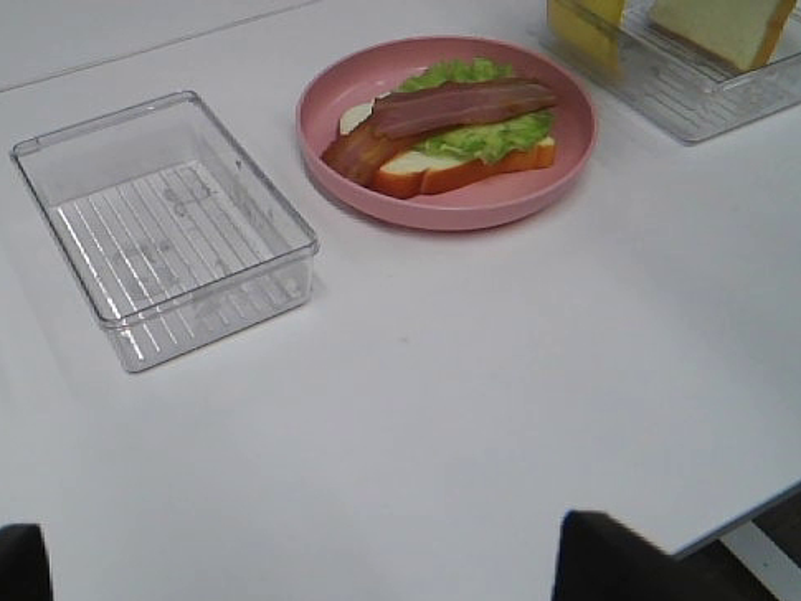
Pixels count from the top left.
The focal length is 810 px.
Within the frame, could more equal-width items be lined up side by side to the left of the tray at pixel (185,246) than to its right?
no

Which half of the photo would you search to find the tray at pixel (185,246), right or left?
left

